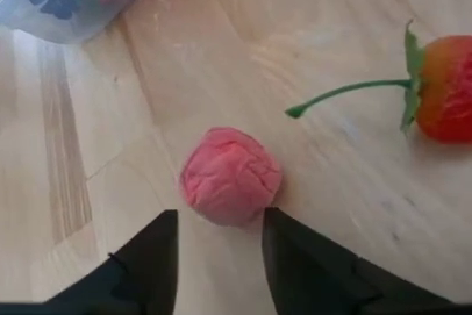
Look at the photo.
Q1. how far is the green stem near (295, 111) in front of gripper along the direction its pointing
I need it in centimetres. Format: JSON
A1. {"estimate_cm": 2.5}

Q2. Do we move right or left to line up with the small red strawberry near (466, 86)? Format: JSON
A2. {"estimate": "right"}

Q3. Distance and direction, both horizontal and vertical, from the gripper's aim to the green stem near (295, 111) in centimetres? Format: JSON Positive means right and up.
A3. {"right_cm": 2.6, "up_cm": 2.7}

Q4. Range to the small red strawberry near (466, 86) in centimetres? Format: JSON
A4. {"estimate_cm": 8.3}

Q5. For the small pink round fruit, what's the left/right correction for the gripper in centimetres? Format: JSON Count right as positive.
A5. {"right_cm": 0.3}

